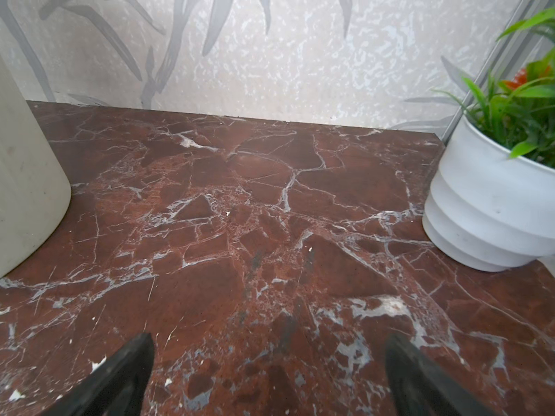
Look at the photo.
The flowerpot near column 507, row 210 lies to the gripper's right.
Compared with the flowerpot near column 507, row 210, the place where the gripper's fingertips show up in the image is lower.
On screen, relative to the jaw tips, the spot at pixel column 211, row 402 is lower.
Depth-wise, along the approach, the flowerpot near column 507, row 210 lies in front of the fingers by 10 centimeters.
